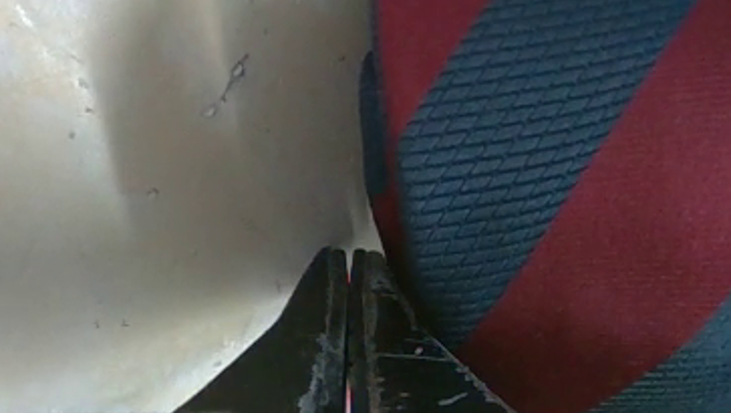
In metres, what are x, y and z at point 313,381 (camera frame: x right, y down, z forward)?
(-0.005, 0.018, 0.091)

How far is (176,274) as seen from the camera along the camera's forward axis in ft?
0.44

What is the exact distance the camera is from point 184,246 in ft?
0.44

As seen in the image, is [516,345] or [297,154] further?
[297,154]

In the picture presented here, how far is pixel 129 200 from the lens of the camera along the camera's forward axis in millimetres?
126

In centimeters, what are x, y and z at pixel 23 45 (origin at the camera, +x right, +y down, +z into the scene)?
(-4.4, -2.1, 11.0)

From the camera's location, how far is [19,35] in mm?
109

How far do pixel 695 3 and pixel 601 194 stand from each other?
2.5 centimetres

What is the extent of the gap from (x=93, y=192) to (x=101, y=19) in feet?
0.08

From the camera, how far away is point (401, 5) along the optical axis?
0.11 meters

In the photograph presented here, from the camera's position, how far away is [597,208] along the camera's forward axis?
104 millimetres

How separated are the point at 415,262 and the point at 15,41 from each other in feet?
0.19

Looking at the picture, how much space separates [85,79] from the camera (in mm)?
116

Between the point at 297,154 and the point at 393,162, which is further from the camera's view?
the point at 297,154

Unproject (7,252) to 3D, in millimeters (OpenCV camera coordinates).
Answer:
(-49, 6, 118)

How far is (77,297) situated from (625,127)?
80 millimetres

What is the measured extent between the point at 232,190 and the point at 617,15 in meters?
0.06

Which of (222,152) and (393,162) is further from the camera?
(222,152)

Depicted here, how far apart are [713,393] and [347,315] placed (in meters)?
0.05

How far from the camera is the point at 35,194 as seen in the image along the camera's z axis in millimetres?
118

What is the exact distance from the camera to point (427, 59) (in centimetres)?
10.6
